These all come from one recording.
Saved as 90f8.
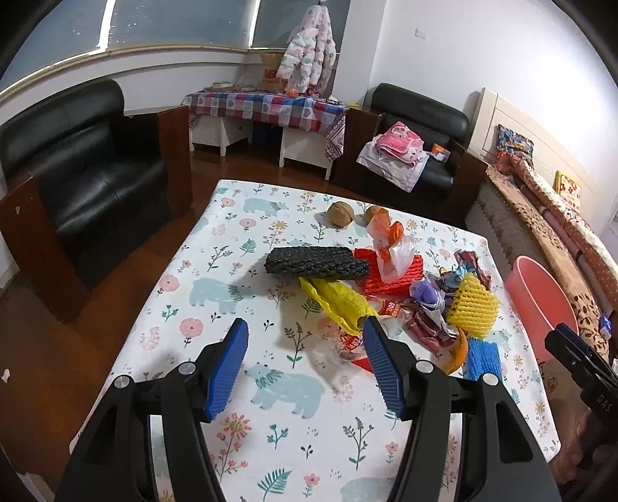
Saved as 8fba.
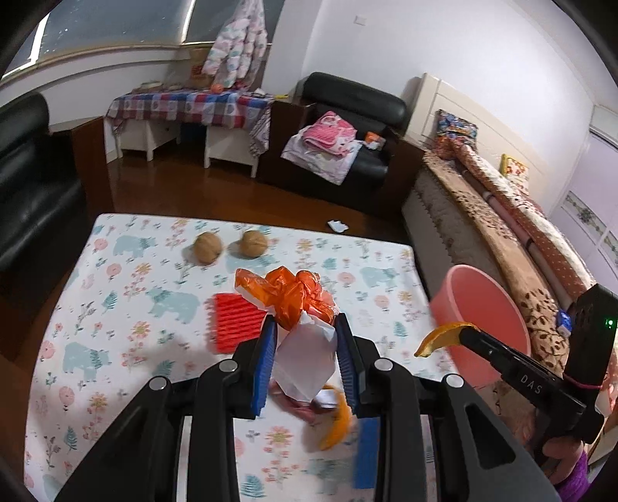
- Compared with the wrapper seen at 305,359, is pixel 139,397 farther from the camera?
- Nope
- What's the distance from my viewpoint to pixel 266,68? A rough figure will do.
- 139 centimetres
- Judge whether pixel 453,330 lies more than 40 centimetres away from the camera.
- Nope
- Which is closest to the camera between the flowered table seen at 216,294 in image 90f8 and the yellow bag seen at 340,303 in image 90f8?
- The yellow bag
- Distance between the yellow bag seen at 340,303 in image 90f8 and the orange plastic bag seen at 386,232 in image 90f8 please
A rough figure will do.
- 11 centimetres
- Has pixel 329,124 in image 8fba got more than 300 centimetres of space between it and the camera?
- Nope
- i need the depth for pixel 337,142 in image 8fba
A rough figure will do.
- 116 centimetres
